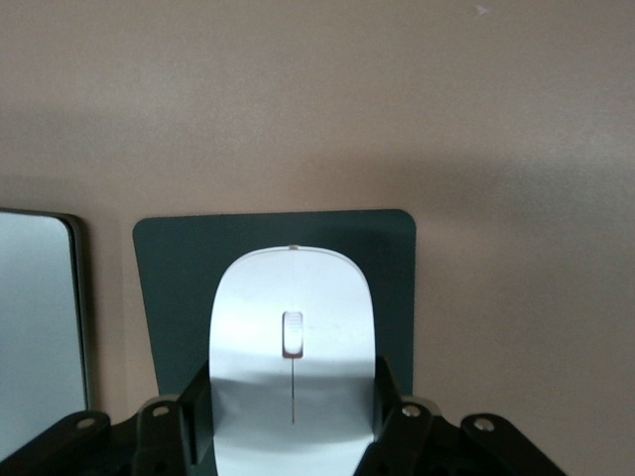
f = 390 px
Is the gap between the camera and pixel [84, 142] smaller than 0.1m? no
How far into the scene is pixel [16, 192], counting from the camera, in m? 0.223m
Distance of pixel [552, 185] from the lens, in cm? 20.5cm
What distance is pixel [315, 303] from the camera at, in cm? 13.5cm
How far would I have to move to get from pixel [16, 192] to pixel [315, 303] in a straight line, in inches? 8.0in
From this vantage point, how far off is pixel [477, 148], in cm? 20.3cm
